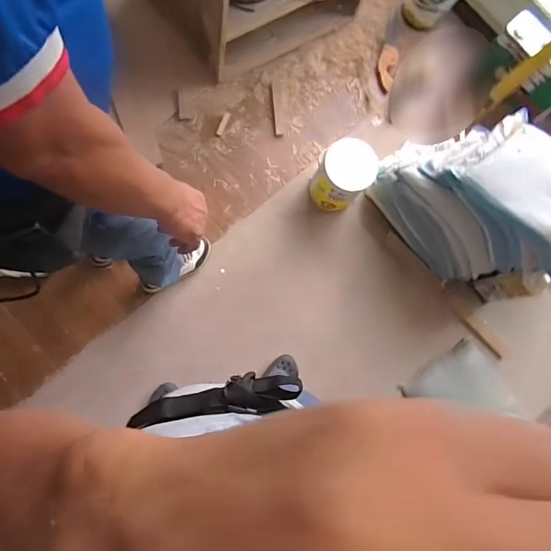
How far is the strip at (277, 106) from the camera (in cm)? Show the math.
Endpoints: (273, 81), (279, 138)
True size ≈ 20.4 cm
Size in pixels = sqrt((279 - 273)^2 + (138 - 81)^2) = 57 px
Focal length ≈ 410 px
Depth = focal length * true size / size in pixels = 410 * 20.4 / 57 = 146.7 cm
